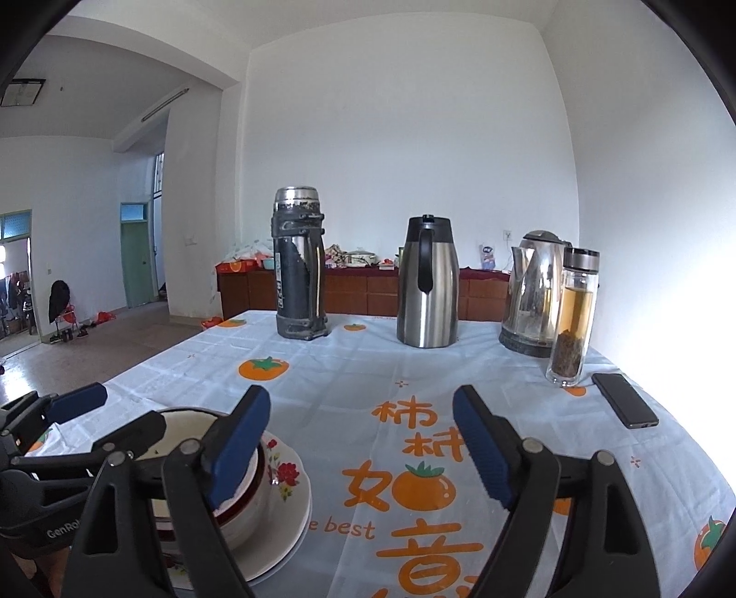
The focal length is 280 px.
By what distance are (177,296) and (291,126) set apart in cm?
274.3

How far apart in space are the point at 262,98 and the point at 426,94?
74.11 inches

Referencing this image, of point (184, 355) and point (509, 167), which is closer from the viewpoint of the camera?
point (184, 355)

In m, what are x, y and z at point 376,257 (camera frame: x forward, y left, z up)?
(2.548, -0.157, 0.528)

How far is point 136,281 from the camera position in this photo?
4.572 meters

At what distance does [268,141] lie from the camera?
102.15 inches

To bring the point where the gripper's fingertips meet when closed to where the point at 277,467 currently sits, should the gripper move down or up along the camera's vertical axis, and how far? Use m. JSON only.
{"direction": "down", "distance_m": 0.089}

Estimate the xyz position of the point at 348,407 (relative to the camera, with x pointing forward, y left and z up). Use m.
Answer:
(0.350, 0.015, -0.119)

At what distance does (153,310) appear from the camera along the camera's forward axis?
13.837 feet

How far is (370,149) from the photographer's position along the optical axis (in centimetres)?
237.7

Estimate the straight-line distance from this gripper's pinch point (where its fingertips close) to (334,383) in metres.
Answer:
0.295

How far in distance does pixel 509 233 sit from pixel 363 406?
97.66 inches

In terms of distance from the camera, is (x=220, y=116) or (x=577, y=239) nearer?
(x=577, y=239)

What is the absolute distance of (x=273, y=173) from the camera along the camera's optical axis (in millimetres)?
2675

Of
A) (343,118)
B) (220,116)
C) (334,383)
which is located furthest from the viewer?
(220,116)

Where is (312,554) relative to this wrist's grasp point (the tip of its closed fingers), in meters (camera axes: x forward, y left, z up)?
(0.019, 0.035, -0.138)

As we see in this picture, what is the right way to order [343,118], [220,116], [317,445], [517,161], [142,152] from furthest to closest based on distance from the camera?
[142,152] > [220,116] > [343,118] > [517,161] > [317,445]

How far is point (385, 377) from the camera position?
43.4 cm

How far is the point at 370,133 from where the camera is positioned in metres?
2.328

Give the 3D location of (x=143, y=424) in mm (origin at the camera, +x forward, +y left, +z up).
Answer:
(112, 118, -60)

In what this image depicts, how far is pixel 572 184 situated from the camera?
6.271 feet

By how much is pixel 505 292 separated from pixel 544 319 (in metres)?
1.749

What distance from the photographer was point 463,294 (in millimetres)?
2119

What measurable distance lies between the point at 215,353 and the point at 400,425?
404 millimetres

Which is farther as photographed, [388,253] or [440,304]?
[388,253]

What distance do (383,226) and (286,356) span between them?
2.238m

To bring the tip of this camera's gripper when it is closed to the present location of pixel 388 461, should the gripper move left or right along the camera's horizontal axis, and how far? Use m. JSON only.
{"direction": "right", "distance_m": 0.028}
